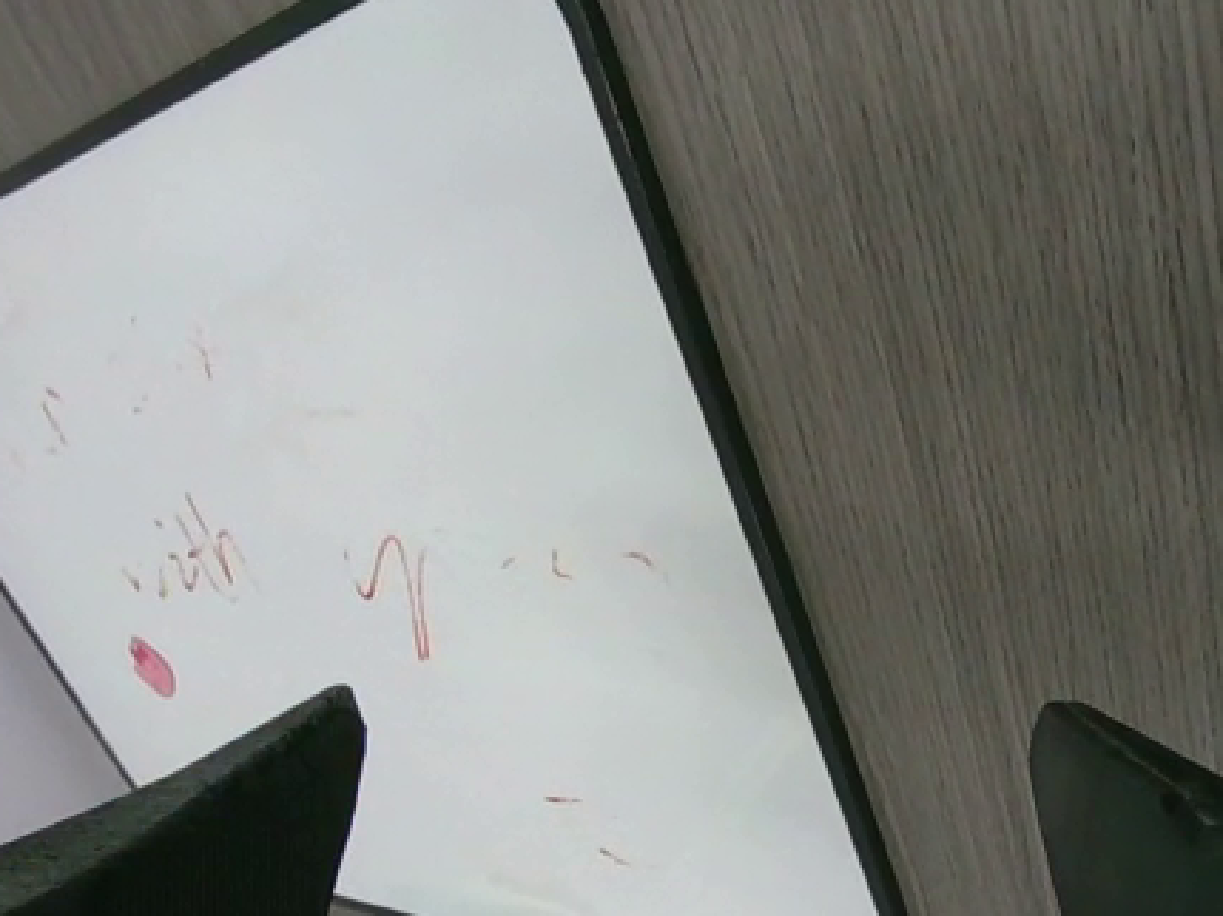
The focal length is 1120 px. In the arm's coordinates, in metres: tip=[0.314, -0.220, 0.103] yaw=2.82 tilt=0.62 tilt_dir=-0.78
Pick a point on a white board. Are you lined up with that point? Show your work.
White board: at (291, 385)
Going straight down, the gripper lands at: (964, 442)
Error right in the image ≈ -0.189 m
Error up in the image ≈ -0.033 m, after correcting for the viewing angle (in raw pixels, the point is above the landing spot)
Image right, in the arm's axes = (cos(yaw), sin(yaw)) = (cos(2.82), sin(2.82)) = (-0.949, 0.316)
Image up, in the arm's axes = (-sin(yaw), cos(yaw)) = (-0.316, -0.949)
Move = error right × image right + error up × image up = -0.189 × (-0.949, 0.316) + (-0.033) × (-0.316, -0.949) = (0.190, -0.028) m
Goal = tip + move = (0.314, -0.220) + (0.190, -0.028) = (0.504, -0.248) m
Distance to move = √(0.190² + (-0.028)²) = 0.192 m
Lined up (within 0.02 m)? 0.192 ≥ 0.02, so no
